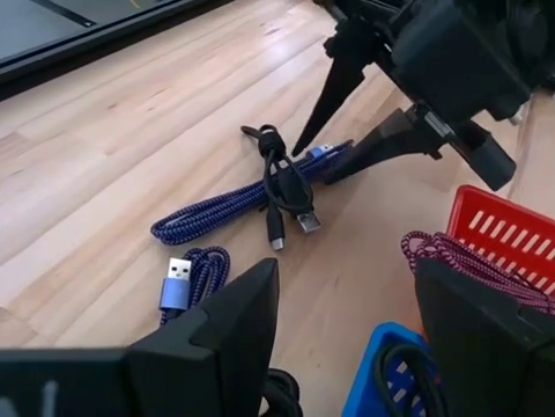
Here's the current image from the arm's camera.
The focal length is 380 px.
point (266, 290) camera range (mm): 88
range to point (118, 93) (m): 0.34
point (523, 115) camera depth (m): 0.38
